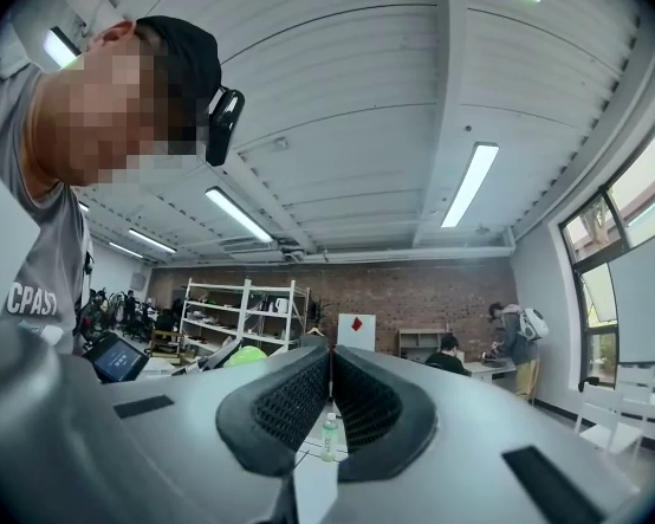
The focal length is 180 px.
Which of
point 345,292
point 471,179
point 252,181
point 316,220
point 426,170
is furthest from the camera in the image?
point 345,292

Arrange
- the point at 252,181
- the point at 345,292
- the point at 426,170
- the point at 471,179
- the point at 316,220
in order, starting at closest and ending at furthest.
1. the point at 471,179
2. the point at 426,170
3. the point at 252,181
4. the point at 316,220
5. the point at 345,292

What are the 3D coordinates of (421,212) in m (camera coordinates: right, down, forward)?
(1.170, -0.617, 2.028)

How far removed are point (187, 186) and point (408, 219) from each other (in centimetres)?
319.9

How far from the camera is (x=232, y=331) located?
9.602 feet

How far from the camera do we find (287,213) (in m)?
2.576

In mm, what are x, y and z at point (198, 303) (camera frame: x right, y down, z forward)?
(-2813, 907, 3366)

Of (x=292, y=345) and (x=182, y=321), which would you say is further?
(x=182, y=321)

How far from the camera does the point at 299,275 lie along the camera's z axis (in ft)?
11.824

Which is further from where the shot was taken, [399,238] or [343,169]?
[399,238]

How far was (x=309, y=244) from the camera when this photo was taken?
3.370 metres

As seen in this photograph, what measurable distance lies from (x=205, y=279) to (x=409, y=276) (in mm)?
5166

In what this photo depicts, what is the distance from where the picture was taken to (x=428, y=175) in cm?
152.7

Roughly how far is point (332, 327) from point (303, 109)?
119.91 inches

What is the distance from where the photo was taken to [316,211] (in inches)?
97.87

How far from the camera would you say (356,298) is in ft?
10.159

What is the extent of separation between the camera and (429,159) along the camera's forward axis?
1.425 meters

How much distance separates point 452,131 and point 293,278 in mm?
3371

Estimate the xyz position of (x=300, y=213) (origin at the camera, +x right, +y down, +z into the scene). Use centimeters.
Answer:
(-39.4, -71.5, 257.0)

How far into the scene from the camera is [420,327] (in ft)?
8.540

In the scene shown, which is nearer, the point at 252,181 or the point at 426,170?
the point at 426,170

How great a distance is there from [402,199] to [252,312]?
9.511 feet

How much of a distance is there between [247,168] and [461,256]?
132.44 inches
